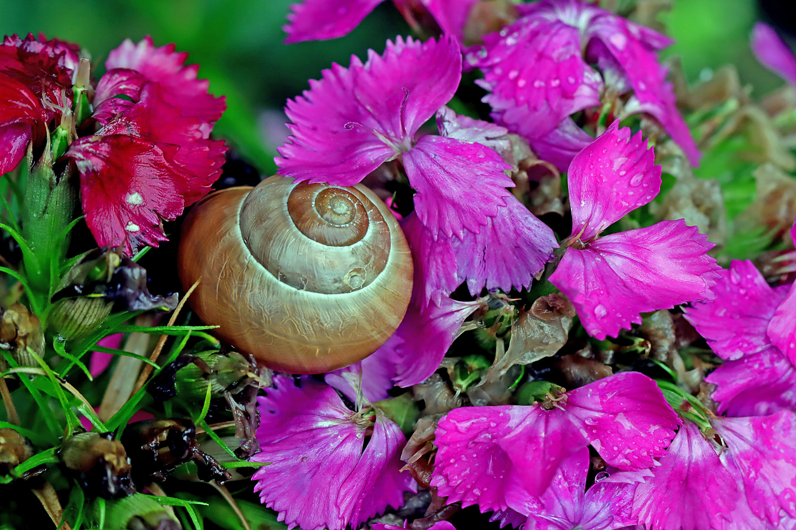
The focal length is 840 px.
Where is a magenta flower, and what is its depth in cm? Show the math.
Position in the image: (548, 438)
Edge pixels: (434, 472), (670, 408)
Size in the image = sqrt((670 - 434)**2 + (472 - 408)**2) = 245 px
Physical size ~ 2.2 cm
Depth = focal length * physical size / size in the image = 840 * 2.2 / 245 = 7.5 cm
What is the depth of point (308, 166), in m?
0.080
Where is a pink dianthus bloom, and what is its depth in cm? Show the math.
Position in the image: (431, 164)
Edge pixels: (330, 70), (531, 278)
Size in the image = sqrt((531 - 330)**2 + (278 - 70)**2) = 289 px
Physical size ~ 2.8 cm
Depth = focal length * physical size / size in the image = 840 * 2.8 / 289 = 8.1 cm
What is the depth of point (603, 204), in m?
0.079
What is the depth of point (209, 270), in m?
0.075
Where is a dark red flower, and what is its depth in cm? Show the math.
Position in the image: (144, 170)
Edge pixels: (95, 238), (182, 114)
Size in the image = sqrt((182 - 95)**2 + (238 - 114)**2) = 151 px
Physical size ~ 1.4 cm
Depth = focal length * physical size / size in the image = 840 * 1.4 / 151 = 7.8 cm
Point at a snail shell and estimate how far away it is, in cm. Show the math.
Position in the image: (297, 272)
Edge pixels: (181, 246), (408, 297)
Size in the image = sqrt((408 - 181)**2 + (297 - 246)**2) = 233 px
Physical size ~ 2.1 cm
Depth = focal length * physical size / size in the image = 840 * 2.1 / 233 = 7.6 cm
